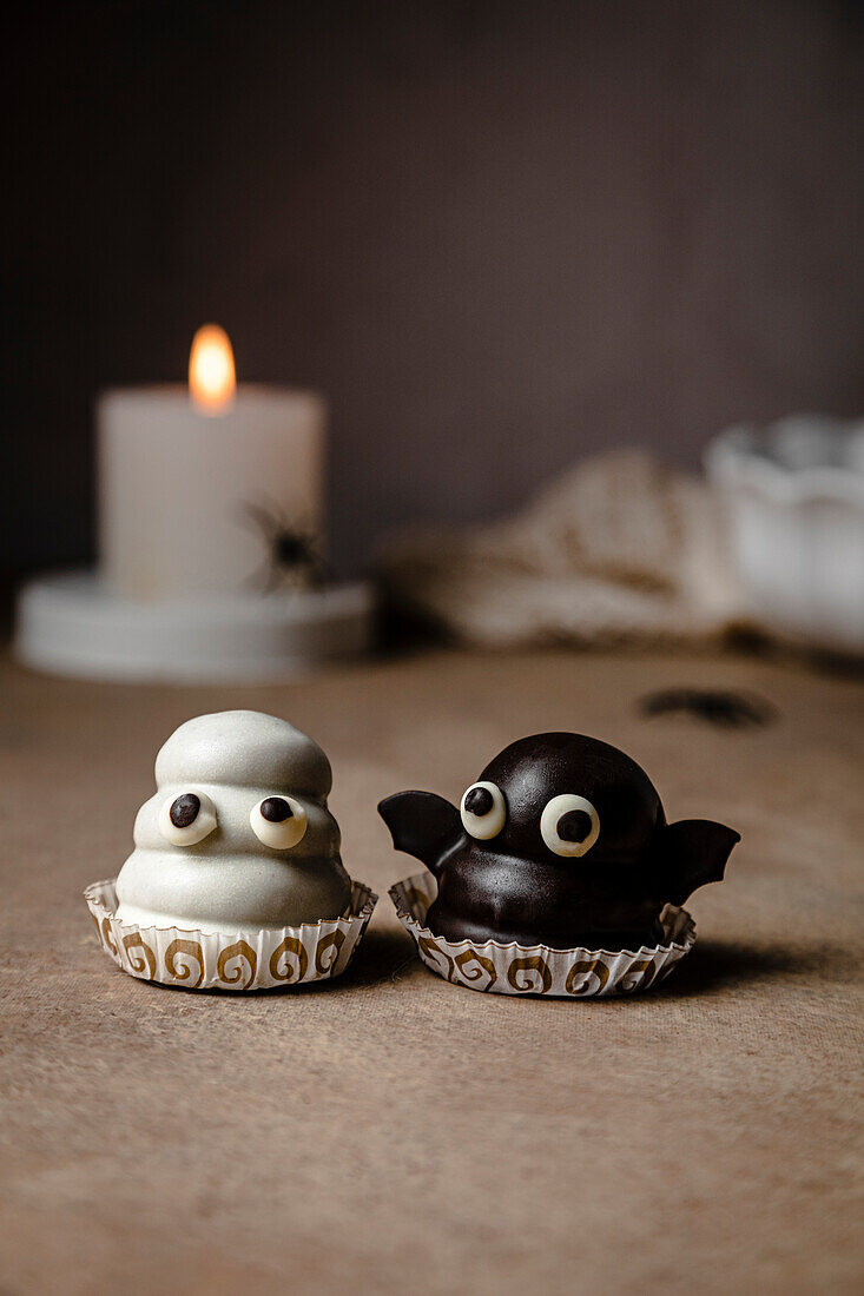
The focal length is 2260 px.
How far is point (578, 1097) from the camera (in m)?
0.424
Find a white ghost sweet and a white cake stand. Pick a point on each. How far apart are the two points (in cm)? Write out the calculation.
White ghost sweet: pixel (236, 831), depth ≈ 45.9 cm
White cake stand: pixel (188, 632), depth ≈ 73.8 cm
Offset in the image plane ≈ 5.8 cm
Depth offset = 73.8 - 45.9 = 27.9 cm
Distance = √(offset in the image plane² + depth offset²) = √(5.8² + 27.9²) = 28.5 cm
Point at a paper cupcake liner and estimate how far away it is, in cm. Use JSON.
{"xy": [540, 958], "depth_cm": 45.5}
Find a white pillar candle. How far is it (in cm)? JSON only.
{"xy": [206, 484], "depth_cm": 76.0}
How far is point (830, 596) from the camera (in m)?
0.734
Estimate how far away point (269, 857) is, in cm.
46.1
